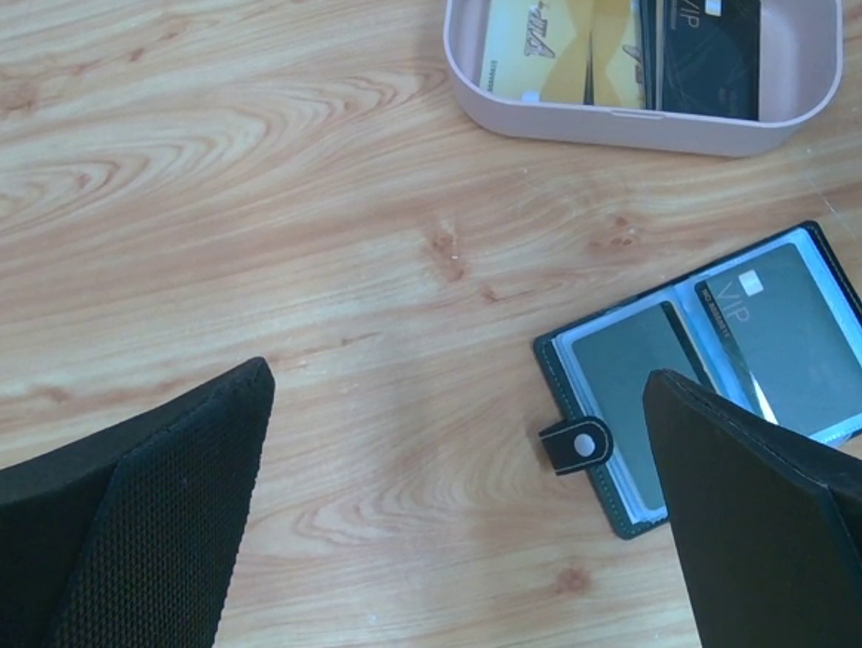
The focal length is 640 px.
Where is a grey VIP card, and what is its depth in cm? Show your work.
Position in the image: (793, 358)
Edge pixels: (746, 260), (827, 428)
Size in the image = √((827 − 746)² + (428 − 260)²) = 187 px
Actual size ≈ 8.6 cm
Distance from the camera = focal length × actual size ÷ size in the image = 640 × 8.6 ÷ 187 = 29.4 cm
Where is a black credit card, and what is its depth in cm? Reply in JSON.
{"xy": [710, 48], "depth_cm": 33.1}
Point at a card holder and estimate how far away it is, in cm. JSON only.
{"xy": [757, 325], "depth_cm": 30.3}
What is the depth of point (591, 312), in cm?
32.2
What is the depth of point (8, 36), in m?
0.363
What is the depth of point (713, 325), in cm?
30.5
